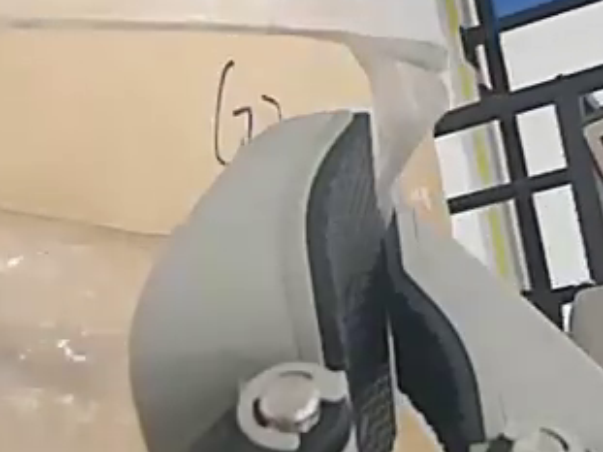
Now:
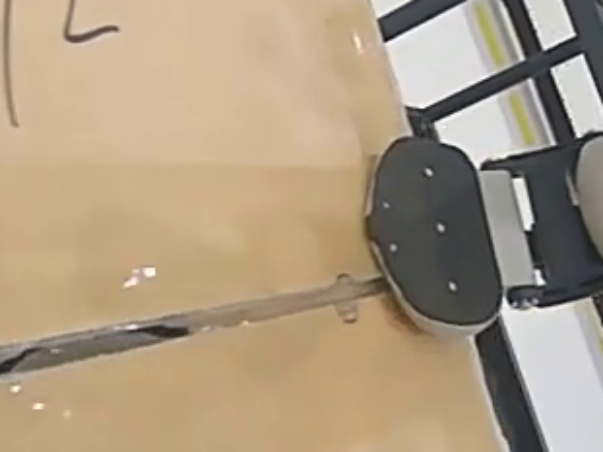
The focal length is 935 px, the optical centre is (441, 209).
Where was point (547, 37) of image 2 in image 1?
[533, 166]
